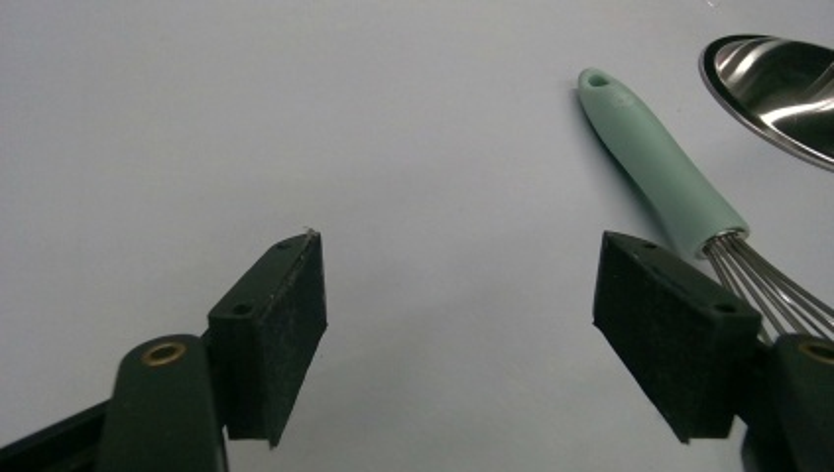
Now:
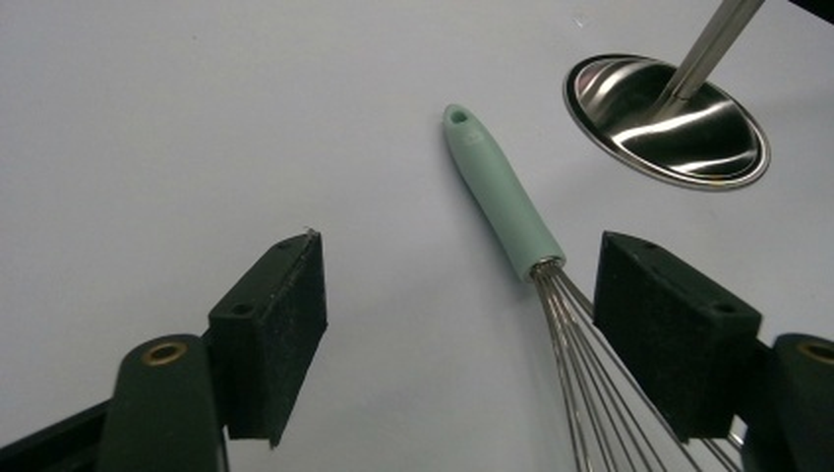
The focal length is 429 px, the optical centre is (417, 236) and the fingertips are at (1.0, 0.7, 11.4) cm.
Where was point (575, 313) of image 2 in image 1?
[764, 291]
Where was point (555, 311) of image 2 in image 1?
[738, 291]
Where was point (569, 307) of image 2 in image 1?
[756, 285]
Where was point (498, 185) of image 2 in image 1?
[656, 150]
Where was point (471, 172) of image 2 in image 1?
[616, 137]
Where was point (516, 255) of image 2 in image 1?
[683, 227]
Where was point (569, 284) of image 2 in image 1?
[755, 259]
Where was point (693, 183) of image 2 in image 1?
out of view
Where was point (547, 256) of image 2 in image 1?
[728, 228]
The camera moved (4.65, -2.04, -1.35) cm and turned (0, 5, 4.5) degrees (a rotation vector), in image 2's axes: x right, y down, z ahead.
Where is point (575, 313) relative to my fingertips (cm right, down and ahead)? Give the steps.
Match in image 1: (764, 291)
Lens distortion: small
Corrected for the turn = (764, 291) rotated by (0, -5, -4.5) degrees = (709, 263)
Disparity in x = 709 − 575 = 134 px
Pixels from centre = 709 − 417 = 292 px
Depth = (focal length × move right − pixels from centre × move ahead) / disparity = (429 × 4.65 − 292 × (-1.35)) / 134 = (1994.85 − (-394.2)) / 134 = 2389.05 / 134 = 17.8 cm
Right of the camera = (x − centre x) × depth / focal length = (575 − 417) × 17.8 / 429 = 6.6 cm
Down from the camera = (y − centre y) × depth / focal length = (313 − 236) × 17.8 / 429 = 3.2 cm
Offset = (right, down, depth) − fingertips = (6.6, 3.2, 17.8) − (1.0, 0.7, 11.4) = (5.6, 2.5, 6.4) cm
Between the fingers? no
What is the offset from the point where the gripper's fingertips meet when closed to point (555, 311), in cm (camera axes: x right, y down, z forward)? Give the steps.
Match in image 1: (738, 291)
Lens distortion: small
Corrected for the turn = (738, 291) rotated by (0, -5, -4.5) degrees = (686, 265)
Disparity in x = 686 − 555 = 131 px
Pixels from centre = 686 − 417 = 269 px
Depth = (focal length × move right − pixels from centre × move ahead) / disparity = (429 × 4.65 − 269 × (-1.35)) / 131 = (1994.85 − (-363.15)) / 131 = 2358 / 131 = 18.0 cm
Right of the camera = (x − centre x) × depth / focal length = (555 − 417) × 18.0 / 429 = 5.8 cm
Down from the camera = (y − centre y) × depth / focal length = (311 − 236) × 18.0 / 429 = 3.1 cm
Offset = (right, down, depth) − fingertips = (5.8, 3.1, 18.0) − (1.0, 0.7, 11.4) = (4.8, 2.4, 6.6) cm
Between the fingers? no
